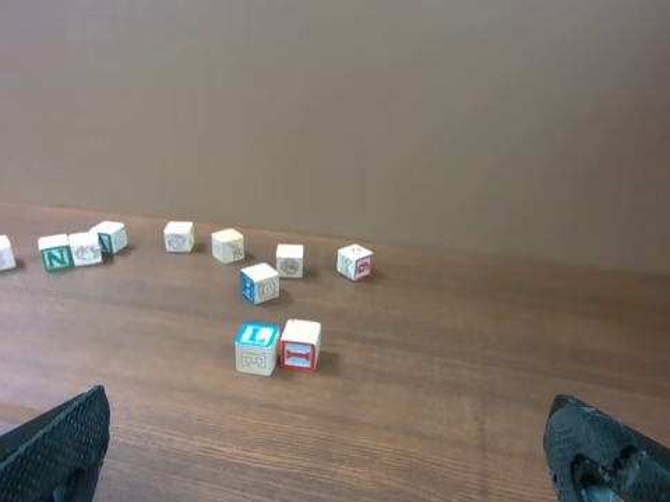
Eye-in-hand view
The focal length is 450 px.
whats the distance to the red-faced cube seen at <299, 356> from the gripper fingers
Roughly is fine. Reply in plain English.
29 centimeters.
If I wanted my jaws lined up with the blue-lettered cube seen at <258, 278>, how far would I slide sideways? Roughly is fine. Reply in plain English.
Probably 7 centimeters left.
